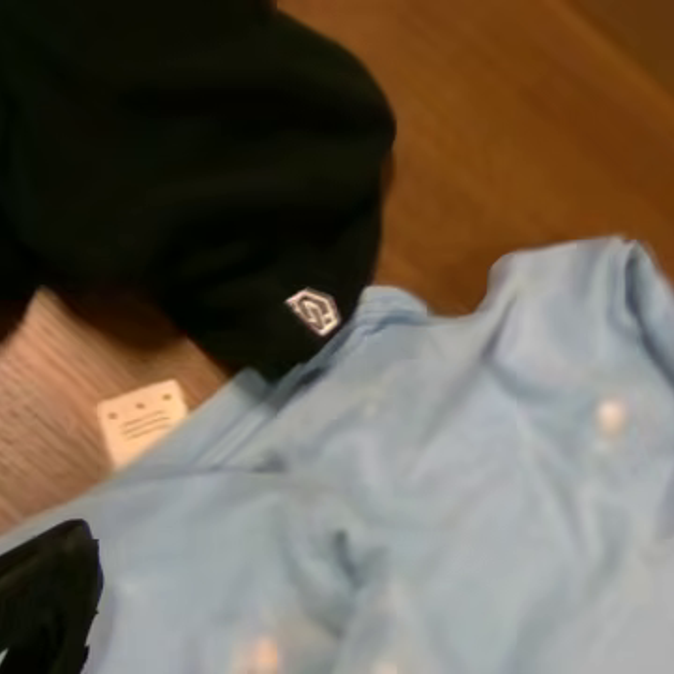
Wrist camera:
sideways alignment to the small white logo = left 3.1 cm
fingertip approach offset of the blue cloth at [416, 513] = 9.7 cm
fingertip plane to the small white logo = 13.3 cm
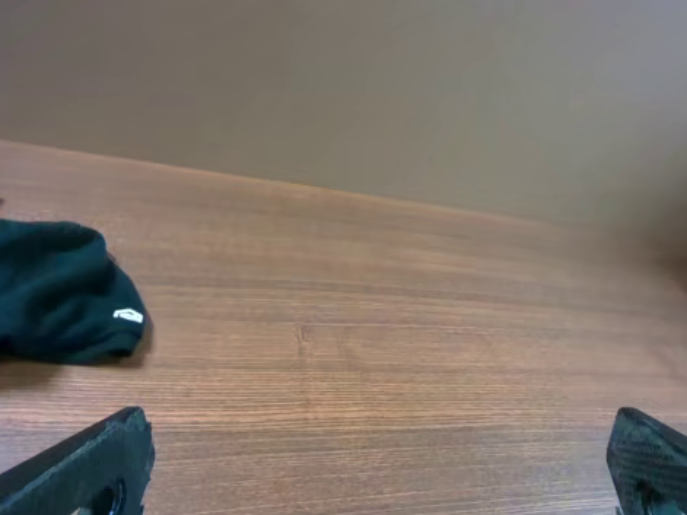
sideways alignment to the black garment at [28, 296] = left 21.2 cm
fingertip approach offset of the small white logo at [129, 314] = 19.7 cm
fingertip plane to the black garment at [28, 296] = 17.0 cm
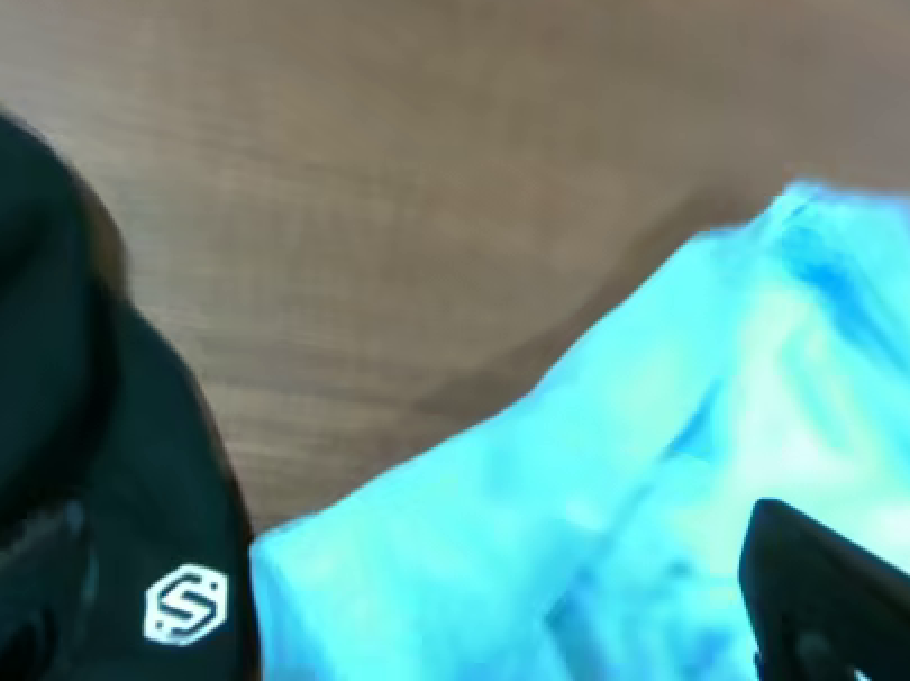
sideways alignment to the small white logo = left 5.4 cm
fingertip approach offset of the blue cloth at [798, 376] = 13.8 cm
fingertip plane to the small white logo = 4.4 cm
